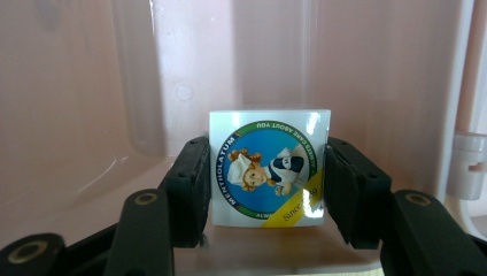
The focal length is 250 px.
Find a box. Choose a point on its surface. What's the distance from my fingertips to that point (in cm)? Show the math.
Where the fingertips would meet: at (262, 152), depth ≈ 11.2 cm
Box: at (268, 143), depth ≈ 9.4 cm
Ahead = object depth − fingertip depth = 9.4 − 11.2 = -1.8 cm
Right of the fingertips ≈ 0.1 cm
Down from the fingertips ≈ -0.5 cm
Distance = √(ahead² + right² + down²) = √((-1.8)² + 0.1² + (-0.5)²) = 1.9 cm
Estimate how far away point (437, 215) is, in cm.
6.1
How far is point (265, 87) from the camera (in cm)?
19.4
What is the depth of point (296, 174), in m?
0.095
